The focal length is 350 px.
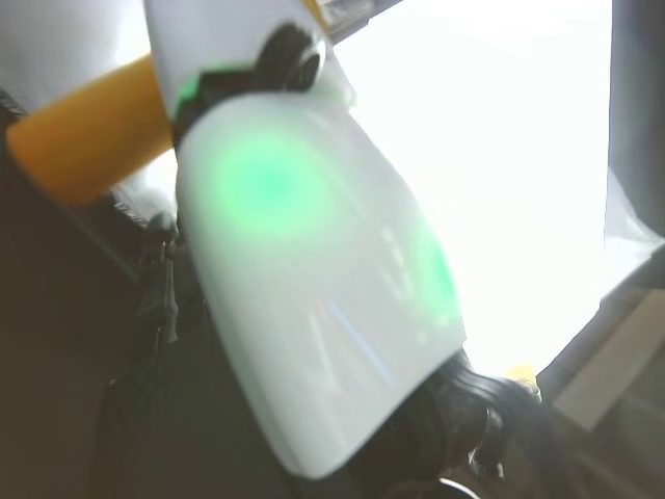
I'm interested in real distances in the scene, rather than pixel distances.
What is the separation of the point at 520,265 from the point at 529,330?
14.6 centimetres

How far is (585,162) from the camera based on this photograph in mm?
479

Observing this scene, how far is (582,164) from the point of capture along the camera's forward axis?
476 mm

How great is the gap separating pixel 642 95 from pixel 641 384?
5.909ft

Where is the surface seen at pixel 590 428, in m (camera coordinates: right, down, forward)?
(1.216, 0.739, 1.662)

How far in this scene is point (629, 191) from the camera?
0.55m

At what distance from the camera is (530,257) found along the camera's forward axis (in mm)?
512

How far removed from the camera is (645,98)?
0.46m

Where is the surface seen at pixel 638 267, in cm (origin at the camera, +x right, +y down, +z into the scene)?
(55.0, -2.3, 62.8)

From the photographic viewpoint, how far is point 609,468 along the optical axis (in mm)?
1606

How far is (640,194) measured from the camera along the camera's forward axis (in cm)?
55.1

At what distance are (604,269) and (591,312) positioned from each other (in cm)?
10.3

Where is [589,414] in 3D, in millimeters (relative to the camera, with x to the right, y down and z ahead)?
(1222, 673, 1679)

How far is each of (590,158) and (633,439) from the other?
1.81m

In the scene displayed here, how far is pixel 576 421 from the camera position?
168.3 centimetres

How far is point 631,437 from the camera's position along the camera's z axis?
1.62 metres
